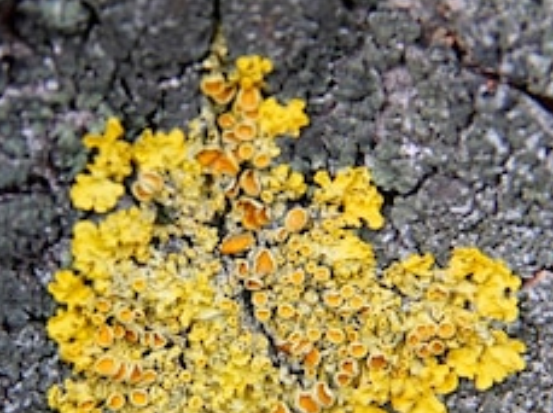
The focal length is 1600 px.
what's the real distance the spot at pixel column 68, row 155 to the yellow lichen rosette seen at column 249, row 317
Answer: I get 2.0 centimetres.
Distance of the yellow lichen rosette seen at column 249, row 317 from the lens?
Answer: It's 13.0 centimetres away.
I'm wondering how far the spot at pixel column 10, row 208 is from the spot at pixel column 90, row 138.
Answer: The distance is about 0.9 centimetres.
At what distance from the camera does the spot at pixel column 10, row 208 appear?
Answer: The camera is 13.0 centimetres from the spot at pixel column 10, row 208.
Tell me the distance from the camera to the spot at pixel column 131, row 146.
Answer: Approximately 12.9 centimetres.
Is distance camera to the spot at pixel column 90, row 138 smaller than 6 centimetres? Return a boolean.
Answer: False
